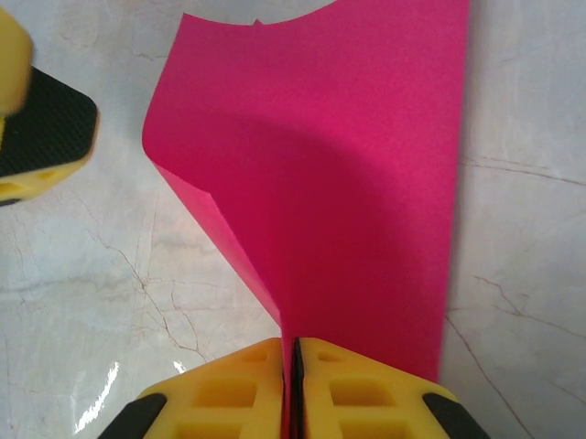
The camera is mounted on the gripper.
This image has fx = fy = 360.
From the lens, the spot at (316, 15) is about 11.0 cm away.
From the lens, the sheet at (357, 183) is about 9.3 cm away.
From the lens, the spot at (107, 281) is about 16.2 cm away.
From the lens, the spot at (495, 55) is about 8.3 cm away.
From the lens, the spot at (202, 224) is about 13.0 cm away.
From the lens, the spot at (332, 118) is about 10.0 cm away.
Relative to the camera, the spot at (57, 45) sits at a depth of 24.6 cm.
